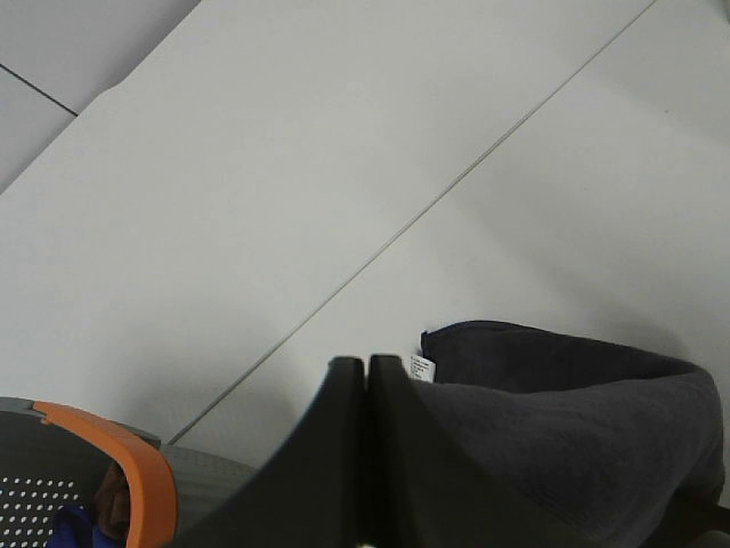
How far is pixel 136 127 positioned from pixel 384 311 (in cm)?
52.5

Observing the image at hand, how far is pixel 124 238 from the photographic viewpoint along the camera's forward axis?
0.72 m

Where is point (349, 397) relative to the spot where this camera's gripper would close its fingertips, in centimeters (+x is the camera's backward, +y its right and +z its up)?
(2.4, -0.2, 0.6)

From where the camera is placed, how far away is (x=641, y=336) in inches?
15.29

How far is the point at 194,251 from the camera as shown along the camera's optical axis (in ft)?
2.12

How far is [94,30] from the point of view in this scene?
859 mm

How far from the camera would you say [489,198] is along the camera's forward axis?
0.49 m

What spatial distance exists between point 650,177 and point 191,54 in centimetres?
65.3

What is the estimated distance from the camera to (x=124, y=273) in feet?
2.28

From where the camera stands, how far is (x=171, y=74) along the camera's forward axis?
32.56 inches

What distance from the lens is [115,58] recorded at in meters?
0.90

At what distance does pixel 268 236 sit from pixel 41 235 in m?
0.43

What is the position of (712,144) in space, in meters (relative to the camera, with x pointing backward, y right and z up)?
(-0.417, 0.256, 0.077)

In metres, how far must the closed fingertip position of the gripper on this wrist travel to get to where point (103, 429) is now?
0.27

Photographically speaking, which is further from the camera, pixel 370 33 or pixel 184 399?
pixel 370 33

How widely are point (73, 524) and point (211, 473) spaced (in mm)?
187

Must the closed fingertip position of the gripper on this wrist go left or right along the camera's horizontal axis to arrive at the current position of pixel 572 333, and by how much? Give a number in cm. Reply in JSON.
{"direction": "right", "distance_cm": 15.2}

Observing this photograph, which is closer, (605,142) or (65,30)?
(605,142)

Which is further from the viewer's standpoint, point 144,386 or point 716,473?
point 144,386

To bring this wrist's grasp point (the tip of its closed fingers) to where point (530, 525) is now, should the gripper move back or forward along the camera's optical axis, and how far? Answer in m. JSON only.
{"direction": "back", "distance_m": 0.058}

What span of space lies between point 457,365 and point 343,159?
0.844 feet

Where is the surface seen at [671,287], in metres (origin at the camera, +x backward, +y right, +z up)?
(-0.392, 0.213, -0.026)

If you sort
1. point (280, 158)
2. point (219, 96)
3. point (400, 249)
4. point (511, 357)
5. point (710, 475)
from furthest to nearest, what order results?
point (219, 96)
point (280, 158)
point (400, 249)
point (511, 357)
point (710, 475)

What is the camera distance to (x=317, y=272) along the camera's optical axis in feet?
1.80

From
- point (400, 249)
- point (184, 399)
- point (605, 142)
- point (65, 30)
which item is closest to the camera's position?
point (605, 142)

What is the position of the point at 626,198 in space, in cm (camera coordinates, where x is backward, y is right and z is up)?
(-43.2, 20.1, 3.9)
